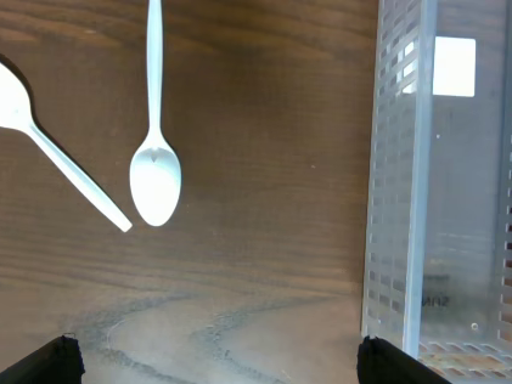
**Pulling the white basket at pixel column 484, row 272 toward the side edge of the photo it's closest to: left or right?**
right

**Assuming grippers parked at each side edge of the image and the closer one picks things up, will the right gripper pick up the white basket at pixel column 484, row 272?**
yes

